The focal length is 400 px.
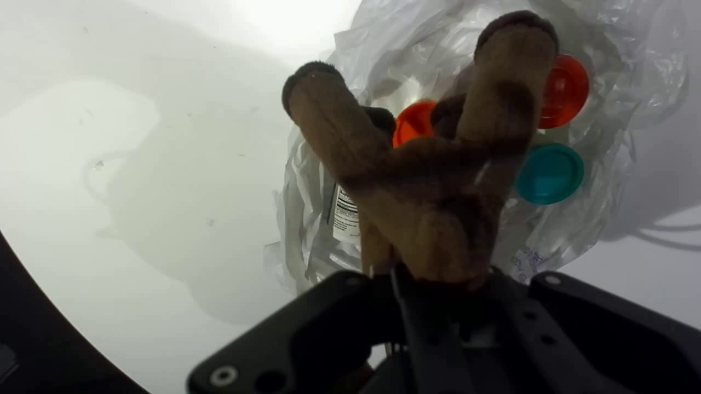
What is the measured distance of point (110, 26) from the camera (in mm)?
370

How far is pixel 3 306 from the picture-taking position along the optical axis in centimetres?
166.0

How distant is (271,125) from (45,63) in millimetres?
232

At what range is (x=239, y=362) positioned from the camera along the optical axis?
0.287 feet

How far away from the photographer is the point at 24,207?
0.484 metres

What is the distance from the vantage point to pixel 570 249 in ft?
1.166

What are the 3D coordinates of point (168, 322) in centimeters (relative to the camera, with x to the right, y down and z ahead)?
(-24.5, 16.4, 53.6)

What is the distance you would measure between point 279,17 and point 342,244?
21.1cm

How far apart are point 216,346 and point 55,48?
392mm

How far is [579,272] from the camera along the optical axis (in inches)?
16.11

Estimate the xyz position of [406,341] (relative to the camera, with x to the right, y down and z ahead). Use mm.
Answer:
(12, 33, 93)

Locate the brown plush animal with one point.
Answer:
(416, 186)

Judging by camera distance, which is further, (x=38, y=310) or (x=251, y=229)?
(x=38, y=310)

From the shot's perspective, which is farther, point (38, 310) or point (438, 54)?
point (38, 310)

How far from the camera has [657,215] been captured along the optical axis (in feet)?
1.223

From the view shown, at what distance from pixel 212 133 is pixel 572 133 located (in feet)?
1.073

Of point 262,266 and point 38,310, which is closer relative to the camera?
point 262,266

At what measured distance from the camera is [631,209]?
37.3 centimetres
